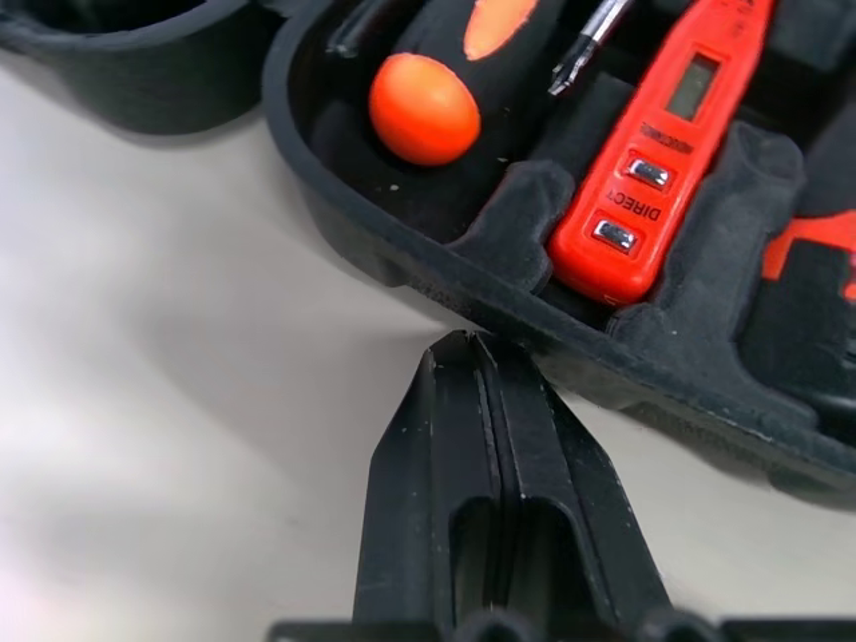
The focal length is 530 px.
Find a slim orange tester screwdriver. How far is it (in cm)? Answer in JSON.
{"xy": [610, 244], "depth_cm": 9.7}
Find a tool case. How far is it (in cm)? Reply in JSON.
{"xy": [688, 360], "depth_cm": 8.9}
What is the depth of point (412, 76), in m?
0.098
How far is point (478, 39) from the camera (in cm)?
10.2
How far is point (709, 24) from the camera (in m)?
0.111
